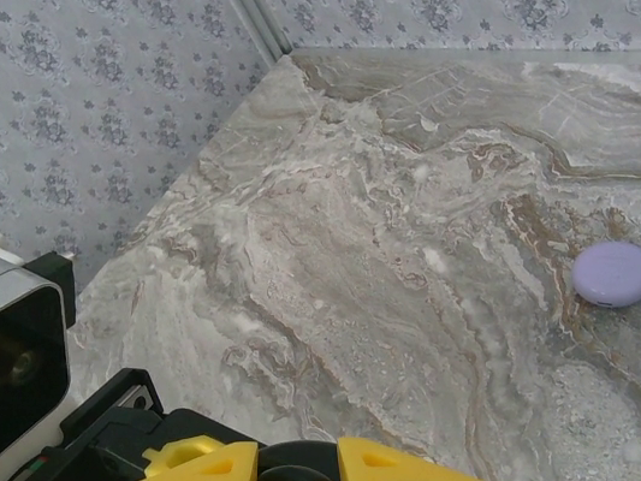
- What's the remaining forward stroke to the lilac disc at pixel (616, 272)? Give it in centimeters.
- 22.2 centimeters
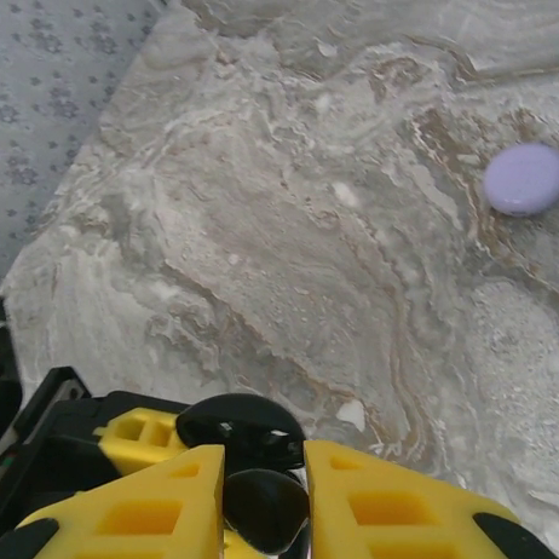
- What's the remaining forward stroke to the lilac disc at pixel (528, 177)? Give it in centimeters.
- 23.1 centimeters
